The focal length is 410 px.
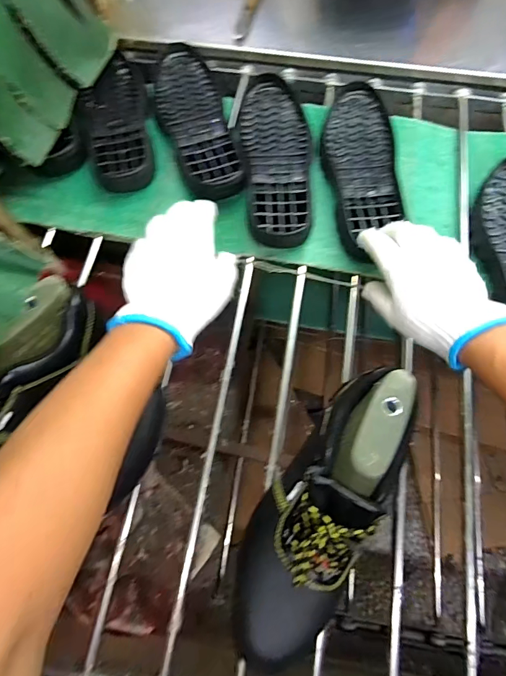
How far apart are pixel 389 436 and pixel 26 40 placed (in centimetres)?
63.9

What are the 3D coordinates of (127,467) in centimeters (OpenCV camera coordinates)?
(-12.5, 12.7, 42.5)

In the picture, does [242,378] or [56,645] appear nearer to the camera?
[56,645]

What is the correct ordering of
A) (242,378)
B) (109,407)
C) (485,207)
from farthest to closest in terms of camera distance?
1. (242,378)
2. (485,207)
3. (109,407)

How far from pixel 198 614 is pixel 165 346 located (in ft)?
1.50

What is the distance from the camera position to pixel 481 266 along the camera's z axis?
1.694ft

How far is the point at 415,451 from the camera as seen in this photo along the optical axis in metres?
1.09

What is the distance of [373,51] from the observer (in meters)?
0.70

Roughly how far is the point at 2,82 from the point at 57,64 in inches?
3.88

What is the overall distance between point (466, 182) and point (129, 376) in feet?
1.74

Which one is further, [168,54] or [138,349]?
[168,54]

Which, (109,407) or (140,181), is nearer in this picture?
(109,407)

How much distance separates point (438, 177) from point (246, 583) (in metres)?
0.55

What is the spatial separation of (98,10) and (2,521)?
2.452 feet

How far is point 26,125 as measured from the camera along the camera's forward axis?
512 millimetres

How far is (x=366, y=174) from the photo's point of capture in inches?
21.49

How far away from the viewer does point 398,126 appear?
21.95 inches

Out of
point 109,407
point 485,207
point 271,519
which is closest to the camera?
point 109,407

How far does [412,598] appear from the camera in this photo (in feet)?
3.25

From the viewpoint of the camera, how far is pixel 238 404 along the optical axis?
732mm

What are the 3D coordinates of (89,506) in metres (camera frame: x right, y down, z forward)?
(-0.100, 0.102, 0.263)

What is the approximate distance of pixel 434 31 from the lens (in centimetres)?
72.6

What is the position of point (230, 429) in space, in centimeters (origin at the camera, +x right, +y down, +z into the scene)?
(-3.7, 15.0, 70.3)
